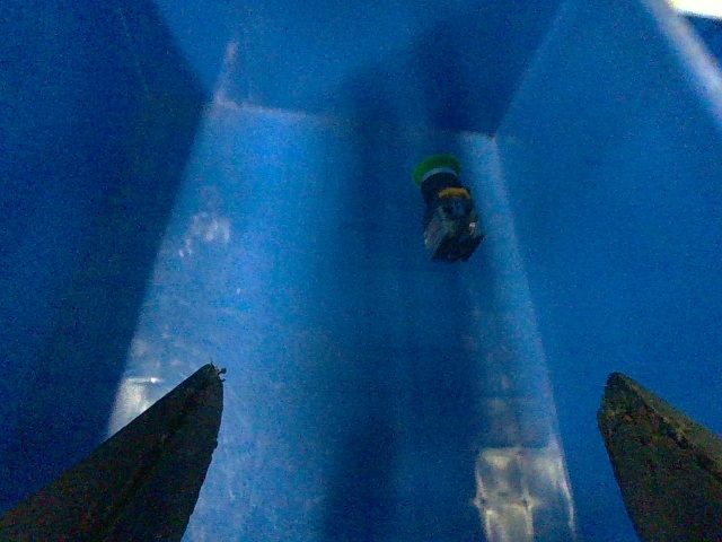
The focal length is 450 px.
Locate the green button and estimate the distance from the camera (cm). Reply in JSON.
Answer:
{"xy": [448, 208], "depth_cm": 30.5}

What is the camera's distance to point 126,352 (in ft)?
0.894

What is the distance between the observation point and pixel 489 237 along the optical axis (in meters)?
0.359

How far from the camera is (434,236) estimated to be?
318 millimetres

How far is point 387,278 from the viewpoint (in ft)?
1.079

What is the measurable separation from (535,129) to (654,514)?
0.321 metres

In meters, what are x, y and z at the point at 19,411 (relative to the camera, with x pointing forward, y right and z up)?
(0.242, -0.186, -0.071)

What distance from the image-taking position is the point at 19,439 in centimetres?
24.1

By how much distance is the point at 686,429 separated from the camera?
3.02 inches

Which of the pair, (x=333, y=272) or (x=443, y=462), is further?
(x=333, y=272)

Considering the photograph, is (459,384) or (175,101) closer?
(459,384)

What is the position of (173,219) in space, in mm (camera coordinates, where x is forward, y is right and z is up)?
(326, -140, 43)

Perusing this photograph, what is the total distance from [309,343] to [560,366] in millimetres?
163

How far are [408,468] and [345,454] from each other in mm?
38

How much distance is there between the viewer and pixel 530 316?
0.327m

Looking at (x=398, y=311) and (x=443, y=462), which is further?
(x=398, y=311)

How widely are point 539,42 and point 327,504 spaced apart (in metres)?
0.356

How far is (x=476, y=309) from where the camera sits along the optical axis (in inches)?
12.81
